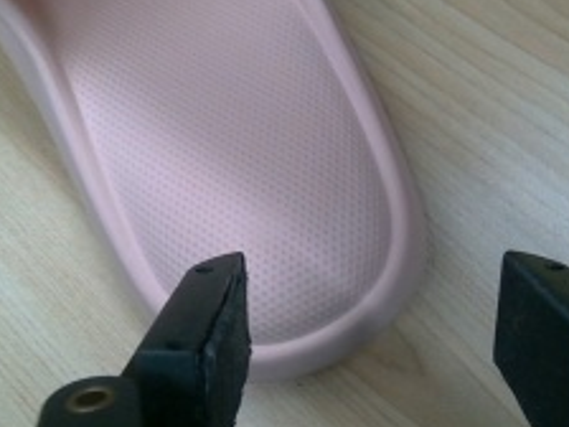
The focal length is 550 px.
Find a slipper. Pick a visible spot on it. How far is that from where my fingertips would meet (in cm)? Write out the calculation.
Where the fingertips would meet: pixel (370, 286), depth: about 11.2 cm
Slipper: pixel (179, 52), depth: about 15.6 cm
Forward = object depth - fingertip depth = 15.6 - 11.2 = 4.4 cm
Right of the fingertips: about -5.1 cm
Down from the fingertips: about -6.4 cm
Straight-line distance = sqrt(forward^2 + right^2 + down^2) = sqrt(4.4^2 + (-5.1)^2 + (-6.4)^2) = 9.3 cm
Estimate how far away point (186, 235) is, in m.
0.143
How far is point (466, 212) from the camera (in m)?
0.174
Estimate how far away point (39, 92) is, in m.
0.155
